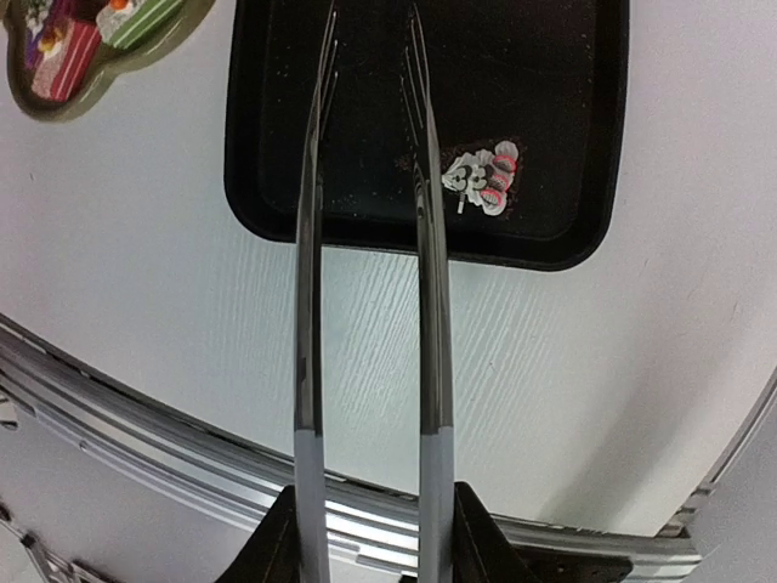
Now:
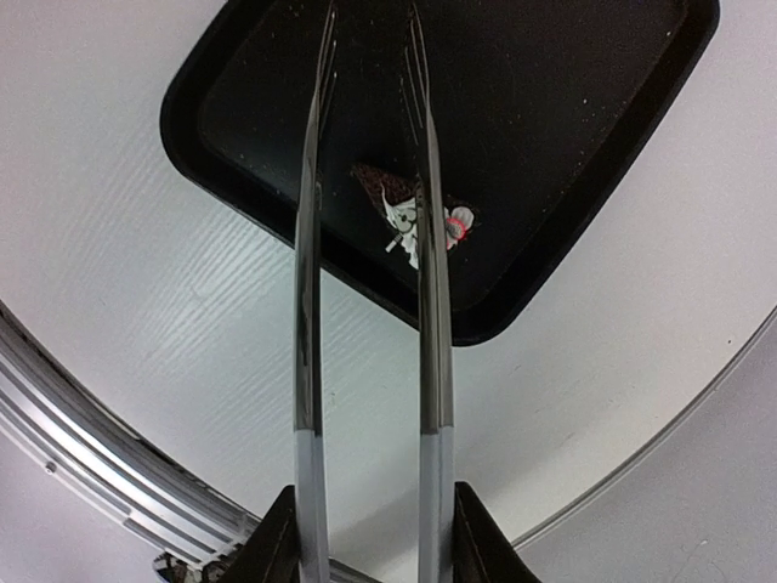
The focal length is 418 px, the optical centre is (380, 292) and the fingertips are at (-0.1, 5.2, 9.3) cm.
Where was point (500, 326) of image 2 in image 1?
[600, 232]
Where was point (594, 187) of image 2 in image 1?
[610, 57]
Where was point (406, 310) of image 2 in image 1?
[509, 256]
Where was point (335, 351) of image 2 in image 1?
[473, 325]
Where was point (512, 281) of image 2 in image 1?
[590, 183]
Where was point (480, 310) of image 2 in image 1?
[578, 226]
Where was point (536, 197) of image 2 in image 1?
[567, 97]
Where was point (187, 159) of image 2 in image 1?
[267, 225]
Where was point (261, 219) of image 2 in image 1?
[352, 243]
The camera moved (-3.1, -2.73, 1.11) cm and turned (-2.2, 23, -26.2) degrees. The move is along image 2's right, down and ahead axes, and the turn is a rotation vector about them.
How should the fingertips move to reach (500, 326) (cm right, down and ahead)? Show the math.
Same point in image 1: (600, 232)
Lens distortion: too large to triangulate
Estimated depth ≈ 25.0 cm
Right of the camera ≈ 7.4 cm
Down from the camera ≈ 2.1 cm
From the fingertips = (right, down, depth) - fingertips = (7.4, 2.1, 25.0) - (-0.1, 5.2, 9.3) = (7.5, -3.1, 15.7) cm
Between the fingers? no
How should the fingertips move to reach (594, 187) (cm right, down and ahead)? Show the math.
Same point in image 1: (610, 57)
Lens distortion: too large to triangulate
Estimated depth ≈ 23.3 cm
Right of the camera ≈ 13.4 cm
Down from the camera ≈ -6.6 cm
From the fingertips = (right, down, depth) - fingertips = (13.4, -6.6, 23.3) - (-0.1, 5.2, 9.3) = (13.5, -11.8, 14.0) cm
Between the fingers? no
